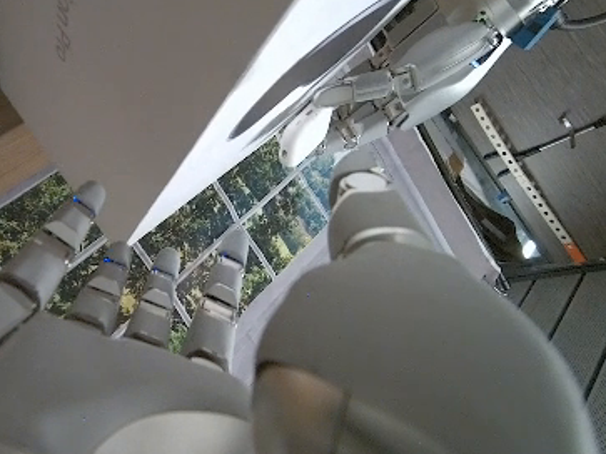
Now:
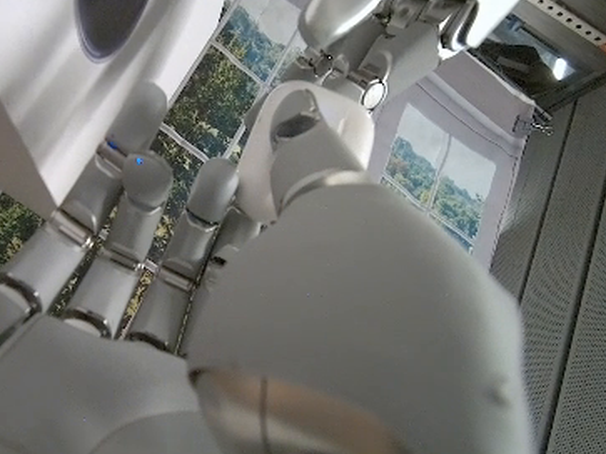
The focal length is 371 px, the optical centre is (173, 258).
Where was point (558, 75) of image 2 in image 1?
[526, 254]
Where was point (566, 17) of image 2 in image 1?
[544, 210]
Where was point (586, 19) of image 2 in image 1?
[559, 218]
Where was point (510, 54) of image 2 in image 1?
[493, 219]
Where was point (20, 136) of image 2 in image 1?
[179, 175]
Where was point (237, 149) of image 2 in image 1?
[259, 212]
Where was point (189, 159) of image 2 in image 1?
[219, 205]
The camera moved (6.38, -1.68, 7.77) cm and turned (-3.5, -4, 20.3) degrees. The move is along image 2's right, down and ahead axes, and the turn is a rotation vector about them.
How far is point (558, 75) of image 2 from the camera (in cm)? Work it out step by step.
In image 1: (526, 254)
Lens distortion: small, but non-square pixels can throw off triangulation
Depth ~ 166.9 cm
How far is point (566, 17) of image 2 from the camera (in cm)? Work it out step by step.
In image 1: (544, 210)
Lens distortion: small, but non-square pixels can throw off triangulation
Depth ~ 146.2 cm
